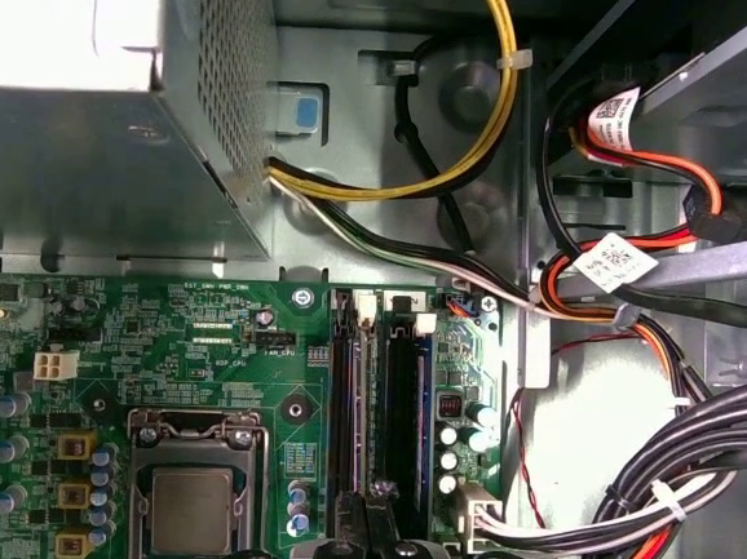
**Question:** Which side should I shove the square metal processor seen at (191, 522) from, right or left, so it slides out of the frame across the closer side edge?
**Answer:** Right

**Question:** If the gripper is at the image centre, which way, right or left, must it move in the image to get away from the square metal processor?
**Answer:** Right

